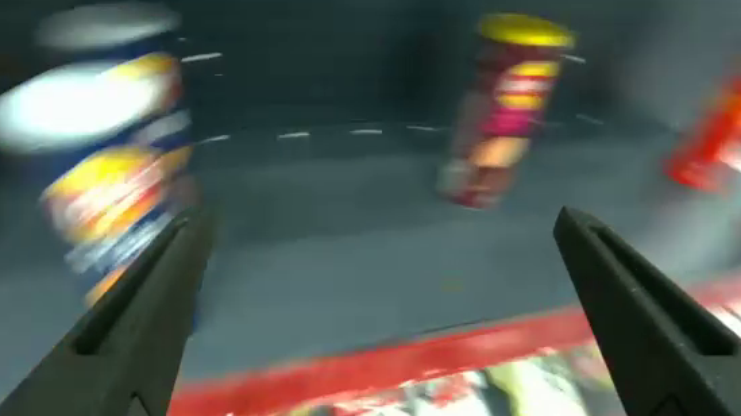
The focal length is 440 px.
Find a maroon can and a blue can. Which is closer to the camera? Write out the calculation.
Maroon can: at (504, 111), depth ≈ 45.5 cm
Blue can: at (112, 165), depth ≈ 23.4 cm
Comparison: 23.4 < 45.5
Closer: blue can
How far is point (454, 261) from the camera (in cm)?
46.6
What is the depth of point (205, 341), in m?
0.362
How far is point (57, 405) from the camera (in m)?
0.067
